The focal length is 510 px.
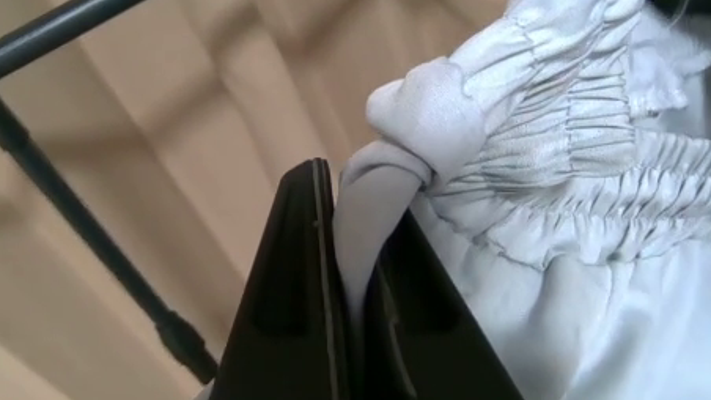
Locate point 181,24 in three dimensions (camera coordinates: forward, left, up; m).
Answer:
(0.545, 0.188, 0.192)

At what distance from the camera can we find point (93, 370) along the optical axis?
27.21 inches

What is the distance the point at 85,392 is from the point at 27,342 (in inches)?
4.79

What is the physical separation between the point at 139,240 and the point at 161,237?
34 mm

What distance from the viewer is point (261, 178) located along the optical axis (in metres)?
0.682

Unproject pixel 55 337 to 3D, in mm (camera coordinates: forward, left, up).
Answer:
(641, 394, -182)

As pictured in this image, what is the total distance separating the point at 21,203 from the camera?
0.576m

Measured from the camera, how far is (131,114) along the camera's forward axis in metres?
0.597

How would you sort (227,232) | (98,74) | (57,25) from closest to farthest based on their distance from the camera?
(57,25), (98,74), (227,232)

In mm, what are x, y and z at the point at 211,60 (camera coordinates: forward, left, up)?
(526, 149, 146)

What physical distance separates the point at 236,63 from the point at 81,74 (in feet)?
0.587

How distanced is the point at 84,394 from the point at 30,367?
9.1 centimetres

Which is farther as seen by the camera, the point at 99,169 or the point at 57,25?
the point at 99,169

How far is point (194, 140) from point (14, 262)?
0.264 m

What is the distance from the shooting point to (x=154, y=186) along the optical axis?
641mm

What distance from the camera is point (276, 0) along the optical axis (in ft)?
1.901

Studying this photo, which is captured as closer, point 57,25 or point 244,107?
point 57,25

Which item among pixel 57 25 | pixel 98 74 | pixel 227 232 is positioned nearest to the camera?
pixel 57 25

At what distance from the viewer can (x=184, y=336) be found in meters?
0.504

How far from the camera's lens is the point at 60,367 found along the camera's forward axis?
0.653 meters

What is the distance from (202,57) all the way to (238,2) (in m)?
0.098

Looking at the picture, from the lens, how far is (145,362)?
747 millimetres

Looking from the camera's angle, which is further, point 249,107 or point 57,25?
point 249,107
